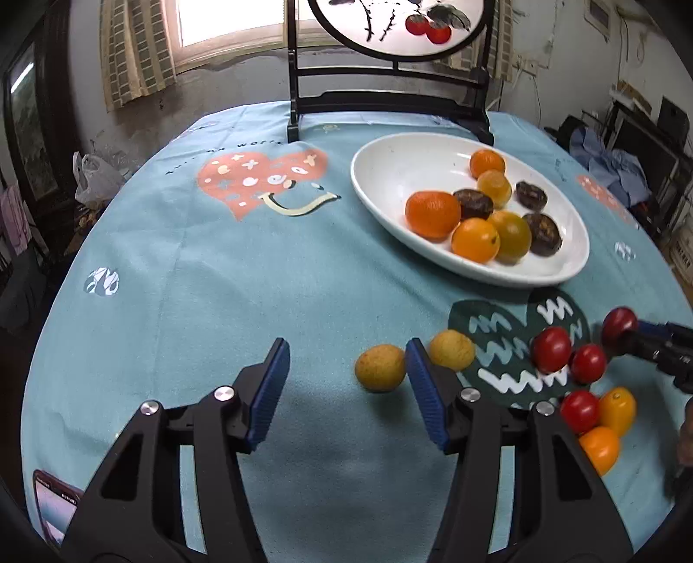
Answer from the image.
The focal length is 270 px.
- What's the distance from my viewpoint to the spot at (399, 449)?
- About 0.115 m.
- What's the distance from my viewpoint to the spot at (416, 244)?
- About 0.167 m.
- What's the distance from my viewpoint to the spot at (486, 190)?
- About 0.232 m.
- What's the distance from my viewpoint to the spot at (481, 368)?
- About 0.145 m.
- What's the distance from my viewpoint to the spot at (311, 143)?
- About 0.333 m.
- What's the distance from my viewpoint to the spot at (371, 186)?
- About 0.244 m.
